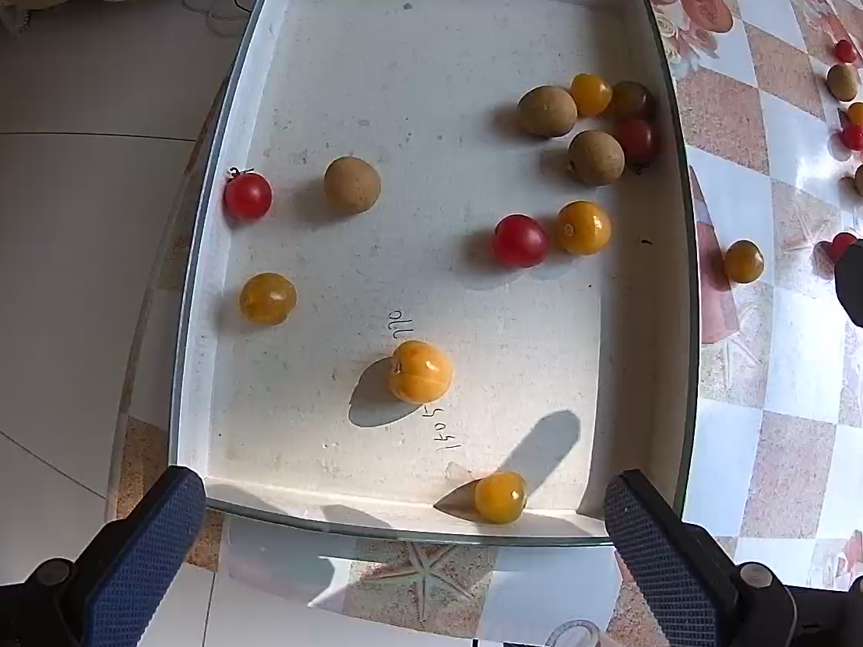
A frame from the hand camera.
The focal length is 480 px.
- If the photo were a map with north at the top, would the yellow fruit at [420, 371] be south of the yellow tomato at [503, 490]?
= no
- In pixel coordinates with the origin at the top-left and y increasing downward, which has the larger y value: the yellow tomato at [503, 490] or the yellow fruit at [420, 371]?
= the yellow tomato
